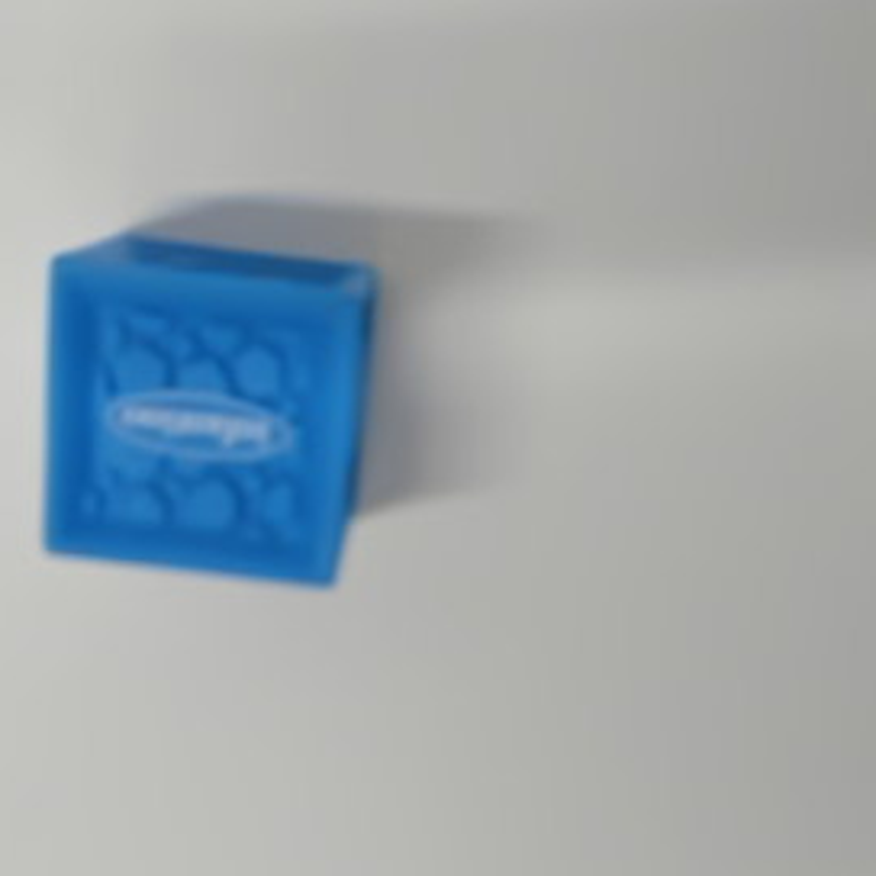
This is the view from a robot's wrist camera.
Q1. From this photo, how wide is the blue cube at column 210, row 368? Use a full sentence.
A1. The span of the blue cube at column 210, row 368 from edge to edge is 6 centimetres.

